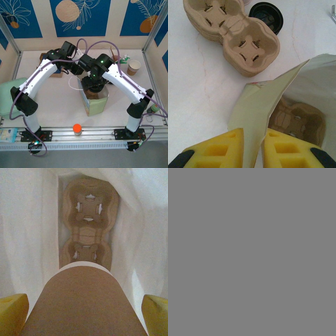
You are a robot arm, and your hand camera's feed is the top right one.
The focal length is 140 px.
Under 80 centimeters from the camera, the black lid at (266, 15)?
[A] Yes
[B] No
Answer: [A]
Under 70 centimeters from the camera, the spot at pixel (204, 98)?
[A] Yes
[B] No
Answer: [A]
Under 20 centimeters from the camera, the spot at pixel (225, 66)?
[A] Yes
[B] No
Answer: [B]
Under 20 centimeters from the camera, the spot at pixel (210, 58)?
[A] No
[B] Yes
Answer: [A]
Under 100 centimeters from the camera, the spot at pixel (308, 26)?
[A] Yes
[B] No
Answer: [A]
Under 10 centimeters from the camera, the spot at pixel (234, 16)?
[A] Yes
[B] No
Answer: [B]
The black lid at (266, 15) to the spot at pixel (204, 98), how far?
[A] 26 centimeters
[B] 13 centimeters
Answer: [A]
